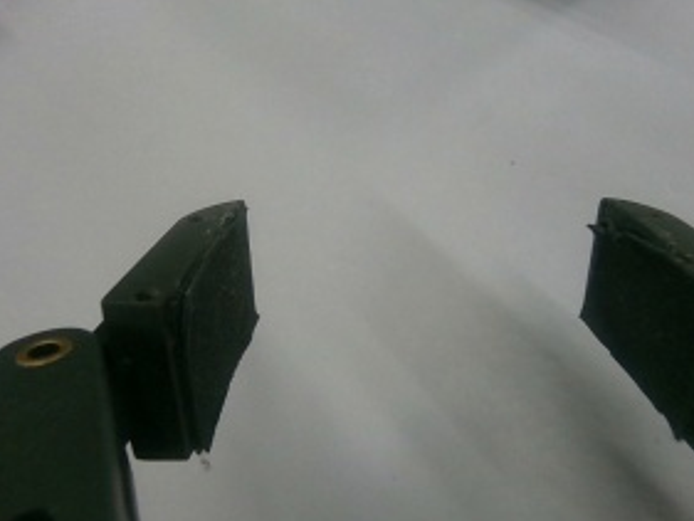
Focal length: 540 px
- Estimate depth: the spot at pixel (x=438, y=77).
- approx. 0.167 metres
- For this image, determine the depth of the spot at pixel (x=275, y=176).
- approx. 0.168 metres
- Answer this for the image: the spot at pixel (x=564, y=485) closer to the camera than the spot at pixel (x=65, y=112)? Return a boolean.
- true
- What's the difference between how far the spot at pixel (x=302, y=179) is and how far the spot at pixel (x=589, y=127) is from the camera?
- approx. 0.022 metres
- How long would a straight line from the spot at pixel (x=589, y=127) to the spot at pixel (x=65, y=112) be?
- approx. 0.194 metres
